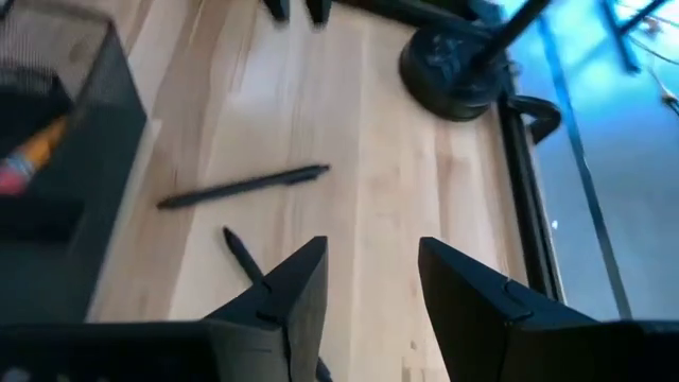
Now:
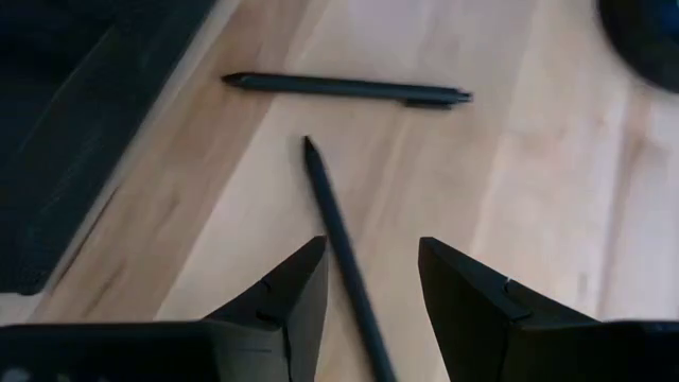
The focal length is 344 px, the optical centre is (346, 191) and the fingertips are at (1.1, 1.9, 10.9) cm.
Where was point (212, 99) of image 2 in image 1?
[152, 220]
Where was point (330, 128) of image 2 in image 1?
[239, 216]
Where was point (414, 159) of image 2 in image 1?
[301, 219]
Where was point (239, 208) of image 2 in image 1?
[191, 289]
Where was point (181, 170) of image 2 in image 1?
[145, 275]
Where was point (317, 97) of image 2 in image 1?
[224, 197]
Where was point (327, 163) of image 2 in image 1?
[243, 240]
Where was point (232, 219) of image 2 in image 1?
[188, 297]
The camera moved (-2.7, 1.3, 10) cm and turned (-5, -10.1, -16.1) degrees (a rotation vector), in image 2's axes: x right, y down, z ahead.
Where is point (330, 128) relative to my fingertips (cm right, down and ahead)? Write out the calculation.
Match in image 1: (239, 216)
Lens distortion: small
Without the rotation = (239, 216) rotated by (5, 10.1, 16.1) degrees = (303, 165)
Parallax in y = 165 - 128 = 37 px
Pixels from centre = 165 - 191 = -26 px
Depth = (focal length × move down - pixels from centre × move ahead) / parallax = (344 × 1.3 - (-26) × 10) / 37 = (447.2 - (-260)) / 37 = 707.2 / 37 = 19.1 cm
Right of the camera = (x - centre x) × depth / focal length = (330 - 346) × 19.1 / 344 = -0.9 cm
Down from the camera = (y - centre y) × depth / focal length = (128 - 191) × 19.1 / 344 = -3.5 cm
From the fingertips = (right, down, depth) - fingertips = (-0.9, -3.5, 19.1) - (1.1, 1.9, 10.9) = (-2.0, -5.4, 8.2) cm
Is that point where the fingertips would close? no
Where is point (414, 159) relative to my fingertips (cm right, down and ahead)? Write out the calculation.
Match in image 1: (301, 219)
Lens distortion: small
Without the rotation = (301, 219) rotated by (5, 10.1, 16.1) degrees = (359, 184)
Parallax in x = 359 - 414 = -55 px
Pixels from centre = 359 - 346 = 13 px
Depth = (focal length × move right - pixels from centre × move ahead) / parallax = (344 × (-2.7) - 13 × 10) / (-55) = (-928.8 - 130) / (-55) = -1058.8 / (-55) = 19.3 cm
Right of the camera = (x - centre x) × depth / focal length = (414 - 346) × 19.3 / 344 = 3.8 cm
Down from the camera = (y - centre y) × depth / focal length = (159 - 191) × 19.3 / 344 = -1.8 cm
From the fingertips = (right, down, depth) - fingertips = (3.8, -1.8, 19.3) - (1.1, 1.9, 10.9) = (2.7, -3.7, 8.4) cm
Is that point where the fingertips would close? no
